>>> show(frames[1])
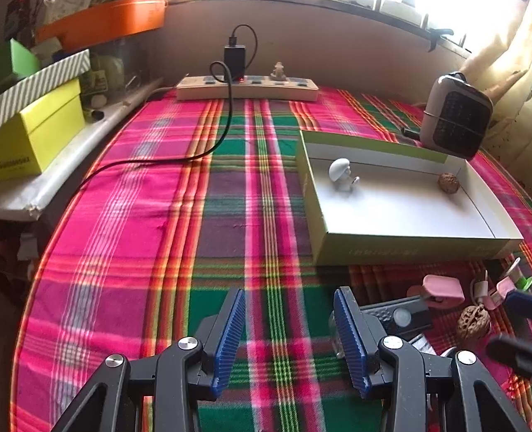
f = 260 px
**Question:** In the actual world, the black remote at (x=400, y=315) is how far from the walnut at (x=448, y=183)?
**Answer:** 210 mm.

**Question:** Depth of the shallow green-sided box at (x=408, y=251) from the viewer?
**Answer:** 168 mm.

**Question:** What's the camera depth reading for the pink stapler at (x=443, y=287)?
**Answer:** 144 mm.

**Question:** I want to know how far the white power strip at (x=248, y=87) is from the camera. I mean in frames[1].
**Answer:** 409 mm.

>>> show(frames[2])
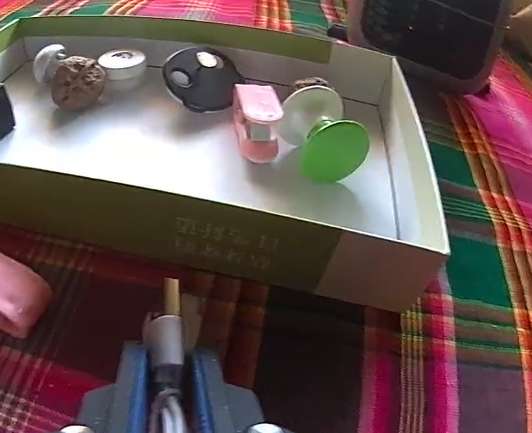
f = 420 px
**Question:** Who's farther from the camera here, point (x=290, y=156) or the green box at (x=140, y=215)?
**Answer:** Point (x=290, y=156).

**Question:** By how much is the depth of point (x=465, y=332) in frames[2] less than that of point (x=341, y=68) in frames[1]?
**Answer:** 386 mm.

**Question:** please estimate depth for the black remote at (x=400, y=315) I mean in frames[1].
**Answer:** 131 mm.

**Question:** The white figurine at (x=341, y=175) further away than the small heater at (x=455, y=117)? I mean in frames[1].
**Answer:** Nope.

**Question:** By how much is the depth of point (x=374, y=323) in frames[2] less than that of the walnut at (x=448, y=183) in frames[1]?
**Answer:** 104 mm.

